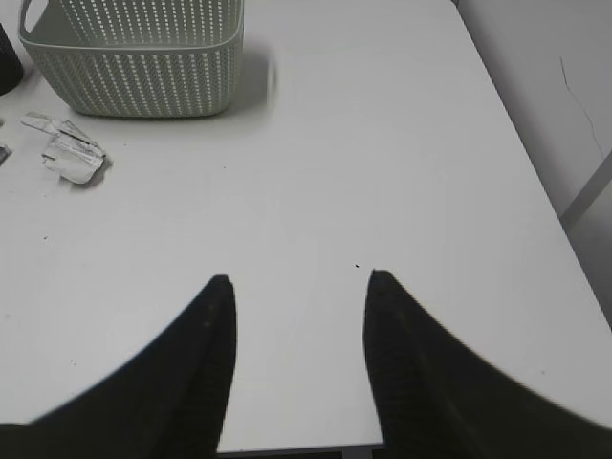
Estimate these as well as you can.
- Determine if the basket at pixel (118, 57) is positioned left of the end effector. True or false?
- true
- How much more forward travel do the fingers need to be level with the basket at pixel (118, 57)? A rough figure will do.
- about 0.34 m
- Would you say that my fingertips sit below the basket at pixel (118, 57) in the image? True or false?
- true
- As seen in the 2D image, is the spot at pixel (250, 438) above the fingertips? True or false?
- false
